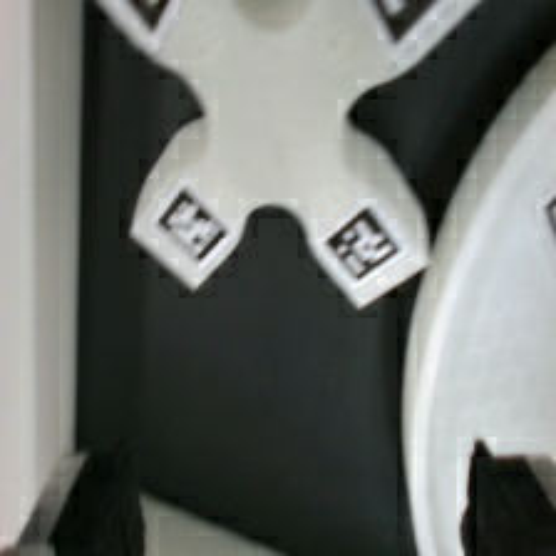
- the spot at [219, 405] depth value: 0.187 m
- camera depth of the spot at [482, 281]: 0.160 m
- nearer to lens (the spot at [197, 415] / the spot at [500, 271]): the spot at [500, 271]
- the spot at [219, 405] distance from the spot at [482, 281]: 0.120 m
- the spot at [460, 50] range from camera: 0.149 m
